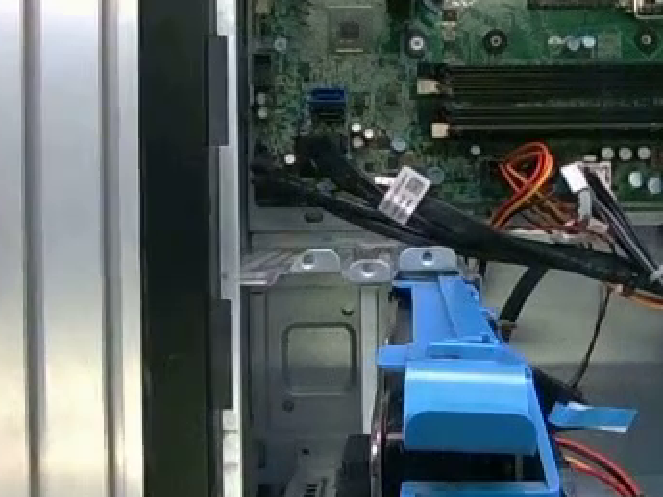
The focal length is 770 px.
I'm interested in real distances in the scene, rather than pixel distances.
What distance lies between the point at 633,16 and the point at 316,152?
0.174 m

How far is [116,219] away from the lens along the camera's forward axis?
1.323ft

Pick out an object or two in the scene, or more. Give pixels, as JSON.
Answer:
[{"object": "loose cables", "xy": [633, 265]}]

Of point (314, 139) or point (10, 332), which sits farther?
point (10, 332)

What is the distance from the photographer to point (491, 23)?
1.186 feet

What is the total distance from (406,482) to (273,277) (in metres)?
0.128

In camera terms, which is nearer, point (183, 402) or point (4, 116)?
point (183, 402)

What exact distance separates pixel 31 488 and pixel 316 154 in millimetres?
235

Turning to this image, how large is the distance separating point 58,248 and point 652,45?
31.6 centimetres

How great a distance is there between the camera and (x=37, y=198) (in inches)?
15.87

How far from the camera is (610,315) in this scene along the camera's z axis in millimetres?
385

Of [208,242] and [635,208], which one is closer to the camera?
[208,242]

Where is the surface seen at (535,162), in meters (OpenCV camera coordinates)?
(0.088, -0.037, 0.323)

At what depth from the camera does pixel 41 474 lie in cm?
41.4

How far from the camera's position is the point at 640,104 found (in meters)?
0.351

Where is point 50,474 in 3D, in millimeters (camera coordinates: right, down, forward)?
(-142, 115, 413)

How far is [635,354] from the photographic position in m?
0.386

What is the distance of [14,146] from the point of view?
15.75 inches
